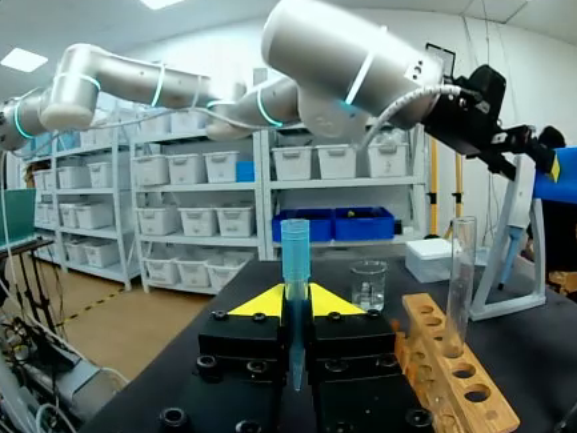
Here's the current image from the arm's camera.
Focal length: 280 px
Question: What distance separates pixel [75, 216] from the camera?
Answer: ~2.41 m

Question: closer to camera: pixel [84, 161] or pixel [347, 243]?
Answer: pixel [347, 243]

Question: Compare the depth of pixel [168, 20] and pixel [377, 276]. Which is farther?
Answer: pixel [168, 20]

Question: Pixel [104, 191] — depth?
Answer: ~2.18 m

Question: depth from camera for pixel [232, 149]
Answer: ~2.41 m

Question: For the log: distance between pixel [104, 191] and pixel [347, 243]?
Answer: ~2.14 m

